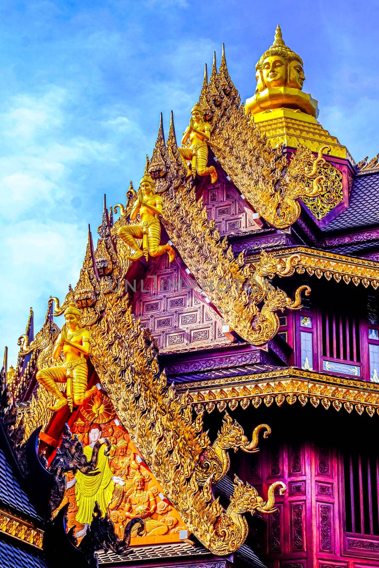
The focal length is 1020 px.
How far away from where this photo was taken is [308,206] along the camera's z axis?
18.6 meters

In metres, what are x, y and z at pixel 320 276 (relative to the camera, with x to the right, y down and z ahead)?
(1.96, -0.11, 15.31)

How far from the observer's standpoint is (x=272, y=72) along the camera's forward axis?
21219 millimetres

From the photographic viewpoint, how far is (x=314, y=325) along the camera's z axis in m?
15.6

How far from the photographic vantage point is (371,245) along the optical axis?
17422 mm

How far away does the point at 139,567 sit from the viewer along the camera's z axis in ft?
37.4

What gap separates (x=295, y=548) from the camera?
1355 centimetres

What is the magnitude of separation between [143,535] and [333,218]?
8.83 meters

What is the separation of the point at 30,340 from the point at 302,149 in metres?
5.97

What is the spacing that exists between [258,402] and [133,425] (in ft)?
7.67

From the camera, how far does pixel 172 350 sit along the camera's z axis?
1496cm

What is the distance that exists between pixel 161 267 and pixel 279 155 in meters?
3.42

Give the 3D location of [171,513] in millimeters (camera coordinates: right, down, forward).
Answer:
(-209, 2597, 11562)

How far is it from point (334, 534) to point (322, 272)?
3.89 meters

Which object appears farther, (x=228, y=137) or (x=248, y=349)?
(x=228, y=137)

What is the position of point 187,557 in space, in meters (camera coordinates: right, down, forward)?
(-0.02, 3.03, 11.32)

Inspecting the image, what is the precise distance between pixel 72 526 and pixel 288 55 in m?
12.8

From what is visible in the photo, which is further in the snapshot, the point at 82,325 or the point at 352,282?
the point at 352,282

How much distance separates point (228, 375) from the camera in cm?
1402

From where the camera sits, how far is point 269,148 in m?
17.8

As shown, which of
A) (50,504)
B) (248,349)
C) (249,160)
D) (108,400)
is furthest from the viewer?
(249,160)

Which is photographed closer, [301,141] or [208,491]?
[208,491]

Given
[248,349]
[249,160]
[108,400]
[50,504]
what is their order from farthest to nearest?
[249,160]
[248,349]
[108,400]
[50,504]
